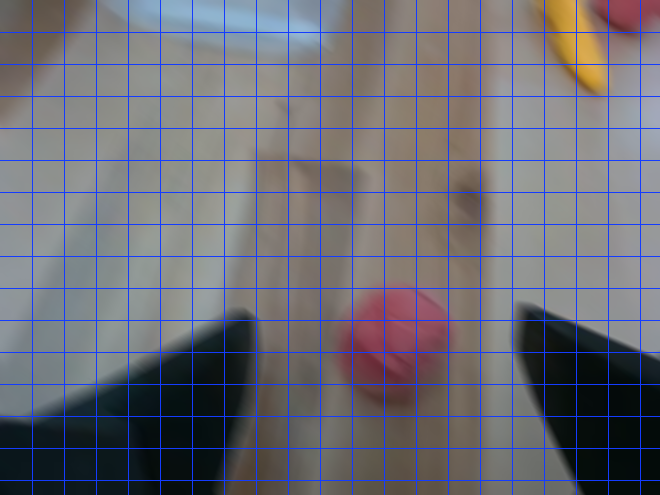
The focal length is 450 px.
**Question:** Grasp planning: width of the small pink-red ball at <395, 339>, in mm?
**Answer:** roughly 23mm

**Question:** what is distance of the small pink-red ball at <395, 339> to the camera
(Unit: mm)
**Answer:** roughly 106mm

